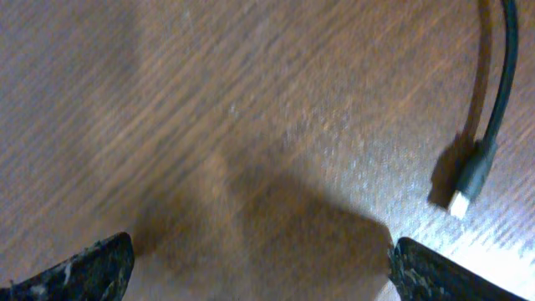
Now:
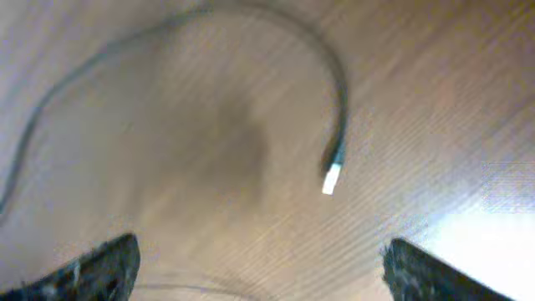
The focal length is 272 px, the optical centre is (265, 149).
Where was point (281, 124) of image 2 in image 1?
[459, 101]
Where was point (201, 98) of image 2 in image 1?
[291, 50]
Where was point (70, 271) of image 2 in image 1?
on the gripper
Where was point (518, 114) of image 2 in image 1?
out of view
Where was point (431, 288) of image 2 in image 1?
on the gripper
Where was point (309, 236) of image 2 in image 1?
out of view
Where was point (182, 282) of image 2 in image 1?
out of view
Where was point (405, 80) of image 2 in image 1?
out of view
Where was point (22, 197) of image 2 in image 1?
out of view
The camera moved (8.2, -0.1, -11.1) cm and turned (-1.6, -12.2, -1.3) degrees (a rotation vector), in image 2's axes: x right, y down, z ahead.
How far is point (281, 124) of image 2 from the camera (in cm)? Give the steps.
In image 1: (459, 101)
Lens distortion: small
Corrected for the turn = (459, 101) rotated by (1.6, 12.2, 1.3) degrees = (567, 88)
Disparity in x = 567 - 281 = 286 px
Pixels from centre = 567 - 265 = 302 px
Depth = (focal length × move right - pixels from centre × move ahead) / disparity = (272 × 8.2 - 302 × (-11.1)) / 286 = (2230.4 - (-3352.2)) / 286 = 5582.6 / 286 = 19.5 cm
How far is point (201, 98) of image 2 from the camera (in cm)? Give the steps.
In image 1: (291, 50)
Lens distortion: small
Corrected for the turn = (291, 50) rotated by (1.6, 12.2, 1.3) degrees = (355, 38)
Disparity in x = 355 - 201 = 154 px
Pixels from centre = 355 - 265 = 90 px
Depth = (focal length × move right - pixels from centre × move ahead) / disparity = (272 × 8.2 - 90 × (-11.1)) / 154 = (2230.4 - (-999)) / 154 = 3229.4 / 154 = 21.0 cm
